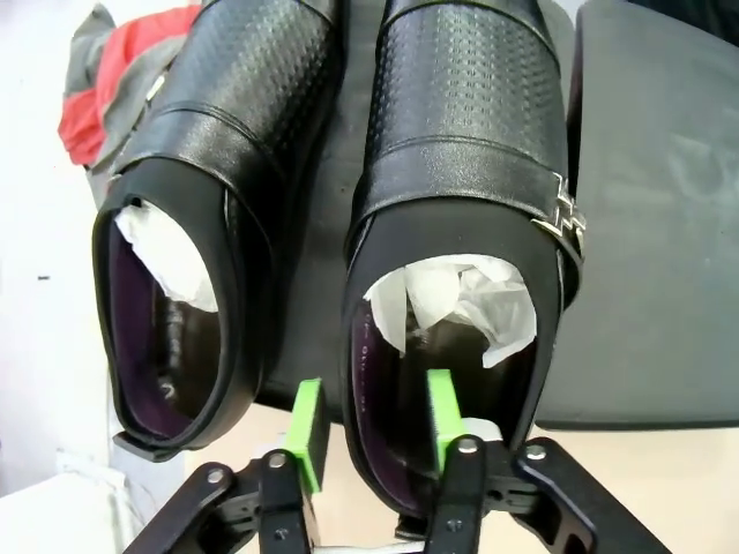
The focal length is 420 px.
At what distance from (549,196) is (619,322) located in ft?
0.418

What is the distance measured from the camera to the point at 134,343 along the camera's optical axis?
17.4cm

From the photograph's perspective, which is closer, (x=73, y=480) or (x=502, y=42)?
(x=502, y=42)

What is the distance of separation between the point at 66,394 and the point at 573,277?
1.794 meters

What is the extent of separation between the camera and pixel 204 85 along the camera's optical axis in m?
0.138

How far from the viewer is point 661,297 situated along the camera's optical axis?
198 mm

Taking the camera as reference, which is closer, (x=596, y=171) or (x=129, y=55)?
(x=596, y=171)

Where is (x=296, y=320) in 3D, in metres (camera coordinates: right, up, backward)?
(-0.041, -0.020, -0.223)

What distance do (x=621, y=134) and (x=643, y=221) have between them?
0.048 m

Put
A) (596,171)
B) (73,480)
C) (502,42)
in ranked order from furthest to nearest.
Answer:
(73,480), (596,171), (502,42)

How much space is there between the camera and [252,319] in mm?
159

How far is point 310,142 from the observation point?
0.590 feet

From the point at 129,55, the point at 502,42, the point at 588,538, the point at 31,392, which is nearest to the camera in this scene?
the point at 588,538

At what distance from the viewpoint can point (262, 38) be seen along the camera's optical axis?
149mm

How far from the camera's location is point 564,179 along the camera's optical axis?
133 millimetres

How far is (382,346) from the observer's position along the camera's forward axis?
0.536 feet

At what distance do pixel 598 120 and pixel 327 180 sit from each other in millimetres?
146

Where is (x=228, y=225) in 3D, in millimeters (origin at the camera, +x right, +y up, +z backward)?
(-48, 19, -134)

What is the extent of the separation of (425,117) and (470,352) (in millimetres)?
88

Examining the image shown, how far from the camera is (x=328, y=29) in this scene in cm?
16.7

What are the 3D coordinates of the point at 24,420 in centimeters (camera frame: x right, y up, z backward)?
(-155.0, -61.3, -133.2)

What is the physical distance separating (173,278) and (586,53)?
0.230 meters

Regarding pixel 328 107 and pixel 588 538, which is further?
pixel 328 107
